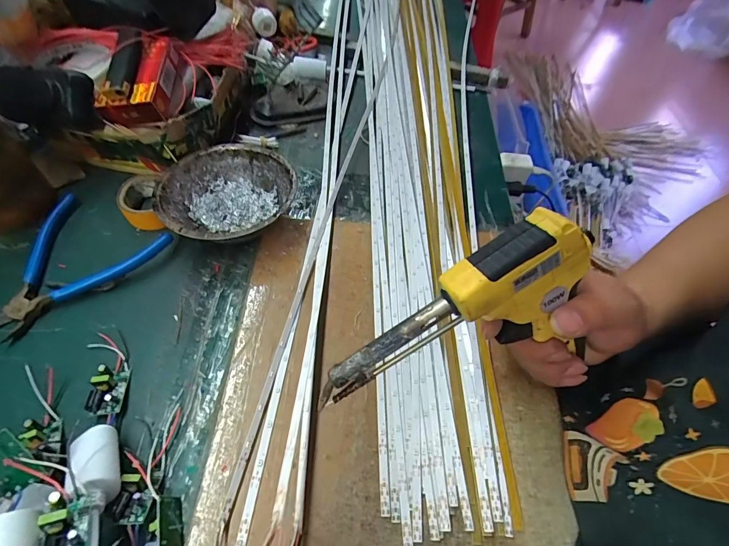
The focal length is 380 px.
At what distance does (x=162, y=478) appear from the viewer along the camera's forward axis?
0.259 m

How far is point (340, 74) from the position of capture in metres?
0.516

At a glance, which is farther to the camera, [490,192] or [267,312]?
[490,192]

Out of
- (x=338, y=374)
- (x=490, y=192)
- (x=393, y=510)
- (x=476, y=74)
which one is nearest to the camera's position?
(x=338, y=374)

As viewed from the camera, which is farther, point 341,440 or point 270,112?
point 270,112

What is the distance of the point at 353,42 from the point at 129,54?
32.2cm

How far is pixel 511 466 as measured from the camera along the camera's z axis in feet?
0.884

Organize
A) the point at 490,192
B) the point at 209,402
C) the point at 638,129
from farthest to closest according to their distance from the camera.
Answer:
the point at 638,129
the point at 490,192
the point at 209,402

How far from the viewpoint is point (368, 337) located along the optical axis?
31.8 centimetres

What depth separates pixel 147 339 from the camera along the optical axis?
31.2cm

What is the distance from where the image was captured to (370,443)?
27.6 cm

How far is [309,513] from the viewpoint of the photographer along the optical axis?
9.85 inches

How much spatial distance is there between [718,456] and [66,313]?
0.463m

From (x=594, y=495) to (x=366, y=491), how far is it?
139 millimetres

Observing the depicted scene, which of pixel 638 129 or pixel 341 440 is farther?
pixel 638 129

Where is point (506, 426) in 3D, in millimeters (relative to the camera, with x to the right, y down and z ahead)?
(108, 117, 290)

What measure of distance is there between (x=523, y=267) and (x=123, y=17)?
469 mm

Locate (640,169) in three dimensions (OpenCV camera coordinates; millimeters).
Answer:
(1229, -460, 1703)

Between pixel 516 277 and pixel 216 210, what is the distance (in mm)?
286

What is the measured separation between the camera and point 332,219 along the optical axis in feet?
1.257

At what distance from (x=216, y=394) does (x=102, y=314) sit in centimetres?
12.6

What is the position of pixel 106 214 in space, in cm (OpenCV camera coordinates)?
(-25.6, -5.7, 37.9)

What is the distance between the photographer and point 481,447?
27.0 cm
